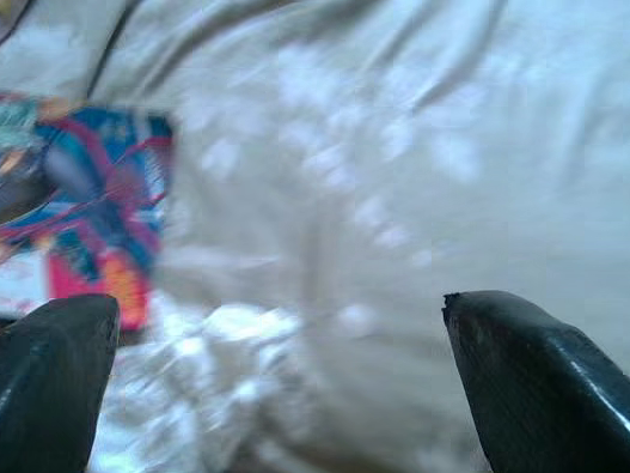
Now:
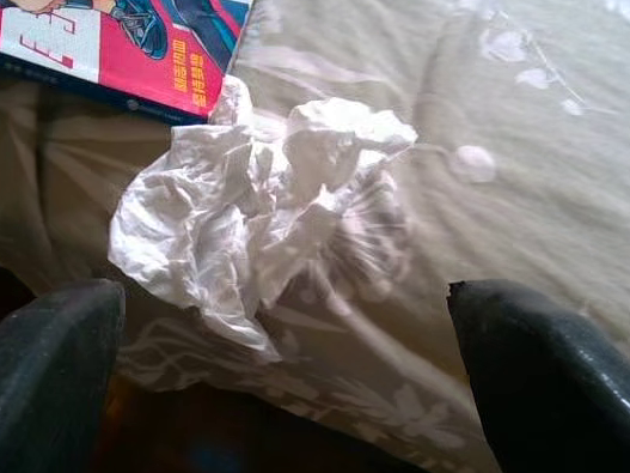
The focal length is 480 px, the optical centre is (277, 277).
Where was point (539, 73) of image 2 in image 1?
[397, 232]
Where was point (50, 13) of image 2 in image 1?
[4, 263]
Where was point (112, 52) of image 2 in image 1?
[59, 287]
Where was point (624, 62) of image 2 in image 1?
[456, 212]
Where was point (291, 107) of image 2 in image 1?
[207, 299]
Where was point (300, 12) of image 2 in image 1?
[204, 213]
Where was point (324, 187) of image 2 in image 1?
[241, 370]
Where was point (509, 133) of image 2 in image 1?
[379, 289]
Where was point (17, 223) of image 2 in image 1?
hidden
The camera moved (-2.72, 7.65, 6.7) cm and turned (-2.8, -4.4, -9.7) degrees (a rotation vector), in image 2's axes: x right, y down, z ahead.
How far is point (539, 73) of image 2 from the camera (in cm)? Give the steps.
In image 1: (397, 232)
Lens distortion: small
Without the rotation = (397, 232) rotated by (2.8, 4.4, 9.7) degrees = (446, 232)
Shift in y = 232 − 73 = 159 px
Pixels from centre = 232 − 277 = -45 px
Depth = (focal length × move down − pixels from centre × move ahead) ÷ shift = (480 × 7.65 − (-45) × 6.7) ÷ 159 = (3672 − (-301.5)) ÷ 159 = 3973.5 ÷ 159 = 25.0 cm
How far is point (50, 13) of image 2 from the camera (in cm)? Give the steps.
In image 1: (4, 263)
Lens distortion: small
Without the rotation = (4, 263) rotated by (2.8, 4.4, 9.7) degrees = (57, 199)
Shift in y = 199 − 13 = 186 px
Pixels from centre = 199 − 277 = -78 px
Depth = (focal length × move down − pixels from centre × move ahead) ÷ shift = (480 × 7.65 − (-78) × 6.7) ÷ 186 = (3672 − (-522.6)) ÷ 186 = 4194.6 ÷ 186 = 22.6 cm
